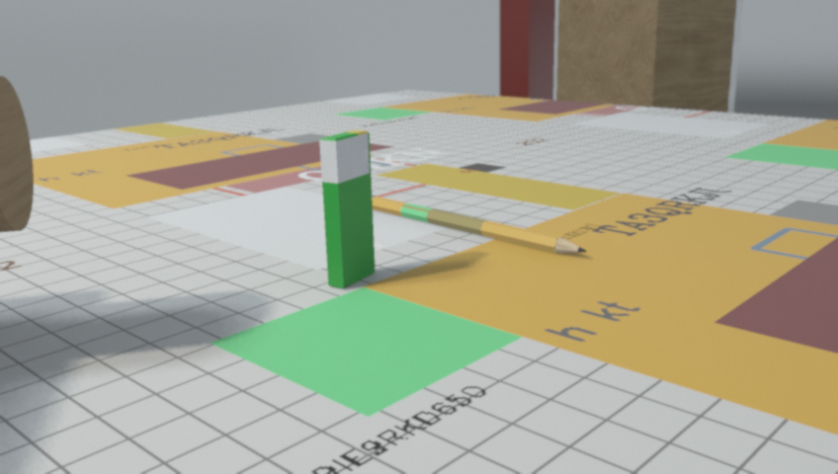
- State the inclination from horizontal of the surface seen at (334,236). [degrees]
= 90
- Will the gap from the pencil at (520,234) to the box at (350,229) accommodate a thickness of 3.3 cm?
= yes
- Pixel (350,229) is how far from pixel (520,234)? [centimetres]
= 8.1
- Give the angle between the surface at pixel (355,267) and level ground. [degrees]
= 90
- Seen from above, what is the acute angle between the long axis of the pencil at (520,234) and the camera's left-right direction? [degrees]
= 45
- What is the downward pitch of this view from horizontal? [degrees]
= 16
